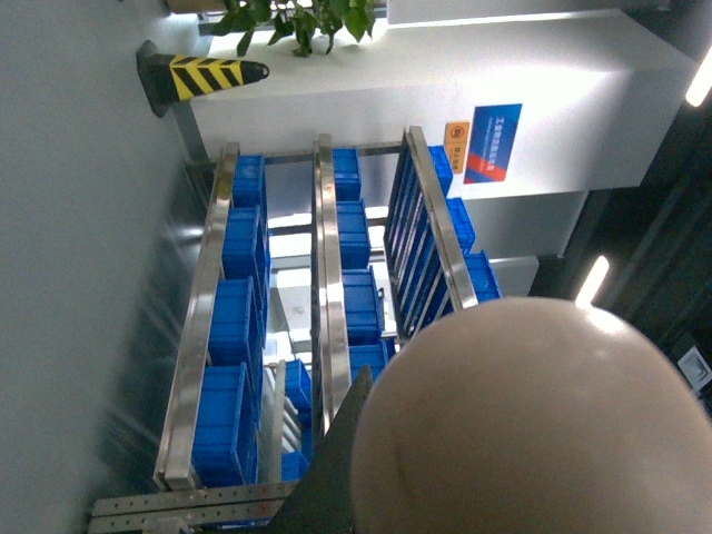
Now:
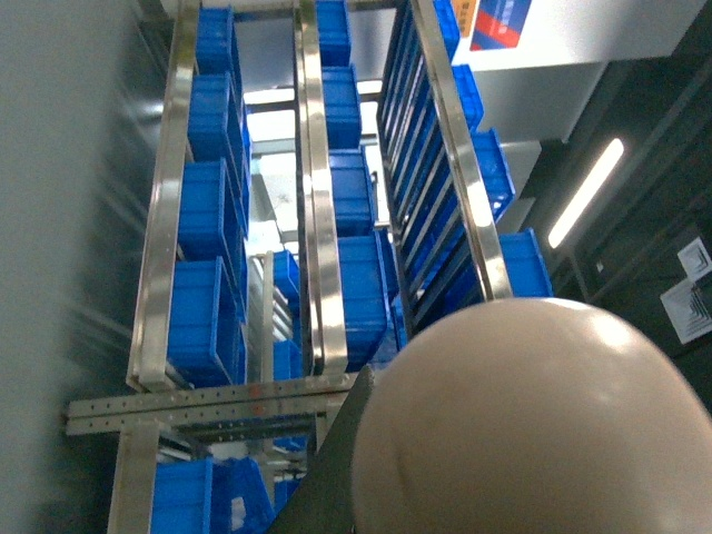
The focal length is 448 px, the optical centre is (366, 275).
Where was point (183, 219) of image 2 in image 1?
[213, 329]
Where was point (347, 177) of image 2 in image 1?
[357, 293]
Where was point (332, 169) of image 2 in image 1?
[344, 285]
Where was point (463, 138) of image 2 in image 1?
[457, 259]
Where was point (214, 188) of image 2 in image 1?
[241, 302]
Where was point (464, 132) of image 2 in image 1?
[458, 254]
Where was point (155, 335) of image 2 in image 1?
[182, 432]
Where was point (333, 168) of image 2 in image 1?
[345, 285]
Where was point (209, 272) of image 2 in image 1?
[234, 376]
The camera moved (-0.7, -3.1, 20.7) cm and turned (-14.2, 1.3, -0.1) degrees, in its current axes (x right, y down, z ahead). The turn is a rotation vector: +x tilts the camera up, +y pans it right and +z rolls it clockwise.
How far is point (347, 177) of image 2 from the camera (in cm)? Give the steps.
In image 1: (357, 293)
Lens distortion: small
With the camera's turn undone = (357, 293) rotated by (14.2, -1.3, 0.1) degrees = (347, 181)
Shift in y = 181 - 177 = 4 px, too small to triangulate
Estimated depth: about 170.2 cm
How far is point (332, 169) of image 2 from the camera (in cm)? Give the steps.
In image 1: (344, 285)
Lens distortion: small
With the camera's turn undone = (344, 285) rotated by (14.2, -1.3, 0.1) degrees = (333, 172)
Shift in y = 172 - 169 = 3 px, too small to triangulate
Estimated depth: about 171.7 cm
